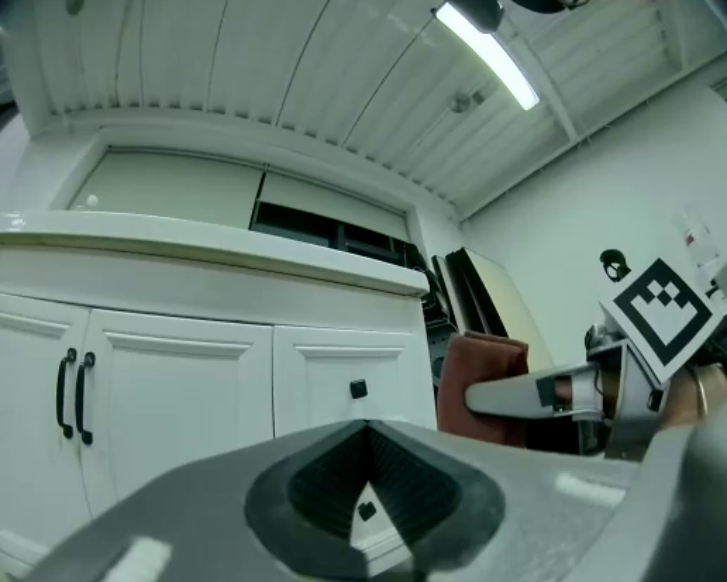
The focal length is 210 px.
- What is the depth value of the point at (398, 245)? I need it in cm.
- The point at (398, 245) sits about 252.3 cm away.
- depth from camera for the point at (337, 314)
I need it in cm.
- 39.1 cm, roughly.
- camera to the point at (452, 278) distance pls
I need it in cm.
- The camera is 215.8 cm from the point at (452, 278).
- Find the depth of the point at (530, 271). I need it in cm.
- About 216.2 cm from the camera.
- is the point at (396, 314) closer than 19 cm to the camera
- Nope.
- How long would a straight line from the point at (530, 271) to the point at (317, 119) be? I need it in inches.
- Close to 112.8 in.
